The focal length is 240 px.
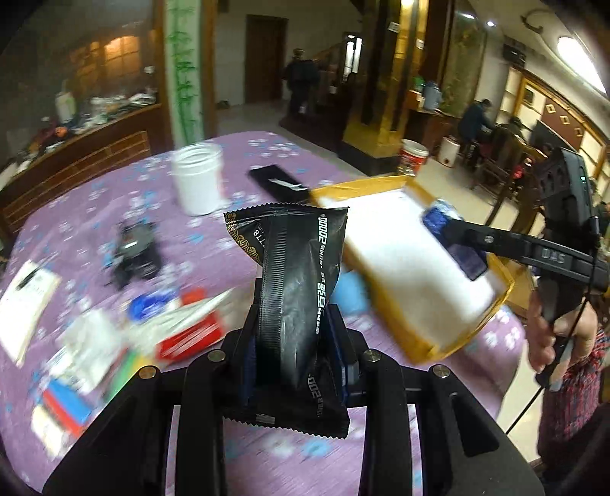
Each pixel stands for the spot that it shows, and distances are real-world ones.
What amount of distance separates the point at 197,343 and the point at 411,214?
405mm

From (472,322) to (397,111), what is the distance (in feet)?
6.673

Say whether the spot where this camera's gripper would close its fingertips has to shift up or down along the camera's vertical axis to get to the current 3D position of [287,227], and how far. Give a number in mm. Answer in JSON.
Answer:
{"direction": "up", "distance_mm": 47}

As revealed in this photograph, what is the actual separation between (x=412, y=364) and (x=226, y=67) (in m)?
4.587

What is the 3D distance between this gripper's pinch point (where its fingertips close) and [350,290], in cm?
13.2

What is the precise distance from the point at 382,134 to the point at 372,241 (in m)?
1.866

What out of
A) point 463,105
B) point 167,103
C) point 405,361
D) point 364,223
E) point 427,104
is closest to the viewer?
point 405,361

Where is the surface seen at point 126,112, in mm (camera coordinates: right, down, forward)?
(-760, -630, 732)

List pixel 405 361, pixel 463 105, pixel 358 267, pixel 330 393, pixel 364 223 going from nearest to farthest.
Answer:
pixel 330 393 → pixel 405 361 → pixel 358 267 → pixel 364 223 → pixel 463 105

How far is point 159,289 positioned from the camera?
26.9 cm

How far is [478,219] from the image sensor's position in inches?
68.97

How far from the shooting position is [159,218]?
362 millimetres

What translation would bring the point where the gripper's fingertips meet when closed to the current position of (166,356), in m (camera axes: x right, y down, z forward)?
(-0.111, 0.058, 0.040)

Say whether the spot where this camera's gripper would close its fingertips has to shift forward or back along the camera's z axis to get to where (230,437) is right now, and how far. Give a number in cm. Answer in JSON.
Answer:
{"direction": "forward", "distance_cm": 3.1}

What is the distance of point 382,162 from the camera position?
6.604ft

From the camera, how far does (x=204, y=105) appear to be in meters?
1.027

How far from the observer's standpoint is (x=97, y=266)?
28.0 cm

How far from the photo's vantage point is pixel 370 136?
6.050 ft

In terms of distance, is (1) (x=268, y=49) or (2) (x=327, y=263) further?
(1) (x=268, y=49)

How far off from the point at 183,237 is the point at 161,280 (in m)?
0.084

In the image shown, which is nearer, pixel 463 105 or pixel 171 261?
pixel 171 261

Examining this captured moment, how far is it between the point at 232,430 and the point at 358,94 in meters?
2.265

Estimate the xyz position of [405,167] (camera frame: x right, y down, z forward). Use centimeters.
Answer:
(112.5, -82.6, 205.6)

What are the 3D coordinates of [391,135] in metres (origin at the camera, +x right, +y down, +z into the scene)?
(0.902, -1.050, 1.835)

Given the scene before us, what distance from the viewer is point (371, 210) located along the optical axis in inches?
15.42

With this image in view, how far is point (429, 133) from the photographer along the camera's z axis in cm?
204.0
